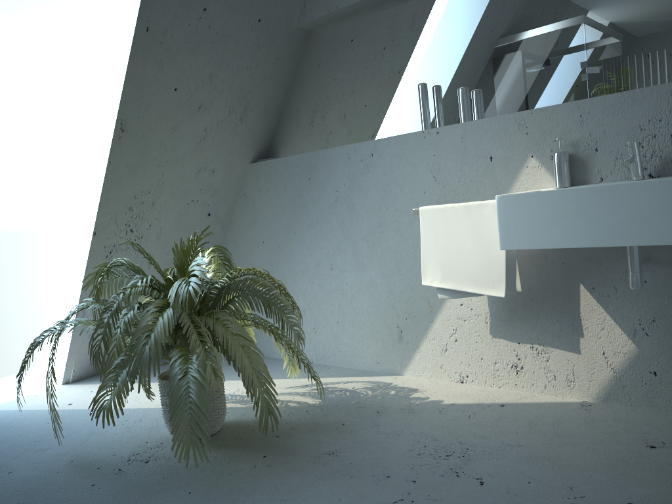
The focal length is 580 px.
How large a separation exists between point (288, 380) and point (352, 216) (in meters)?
0.96

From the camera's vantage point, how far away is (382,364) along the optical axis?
123 inches

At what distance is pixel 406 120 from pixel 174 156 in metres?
1.25

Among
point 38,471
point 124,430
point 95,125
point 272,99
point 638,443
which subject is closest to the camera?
point 638,443

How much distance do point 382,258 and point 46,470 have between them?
1.77 meters

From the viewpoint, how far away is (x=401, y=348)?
3.02m

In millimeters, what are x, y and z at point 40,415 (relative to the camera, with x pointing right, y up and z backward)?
(-1539, -853, -3030)

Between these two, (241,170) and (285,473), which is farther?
(241,170)

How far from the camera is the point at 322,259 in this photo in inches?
130

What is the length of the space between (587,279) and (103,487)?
202 cm

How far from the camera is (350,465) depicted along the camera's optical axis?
207cm

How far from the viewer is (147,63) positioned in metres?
2.70

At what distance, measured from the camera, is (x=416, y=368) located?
297cm

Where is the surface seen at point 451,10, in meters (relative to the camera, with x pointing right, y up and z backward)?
(0.54, 1.12, -2.71)

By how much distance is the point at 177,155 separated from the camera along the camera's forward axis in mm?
3155

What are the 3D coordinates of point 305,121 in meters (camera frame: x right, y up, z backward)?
(-0.18, 0.76, -3.40)

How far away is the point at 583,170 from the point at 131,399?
250cm

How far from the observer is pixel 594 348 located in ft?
7.80

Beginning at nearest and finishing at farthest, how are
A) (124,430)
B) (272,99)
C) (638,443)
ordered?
(638,443), (124,430), (272,99)

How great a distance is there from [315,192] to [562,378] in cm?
160

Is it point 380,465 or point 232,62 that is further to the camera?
point 232,62

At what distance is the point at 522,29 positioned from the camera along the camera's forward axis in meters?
2.51

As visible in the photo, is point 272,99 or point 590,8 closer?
point 590,8
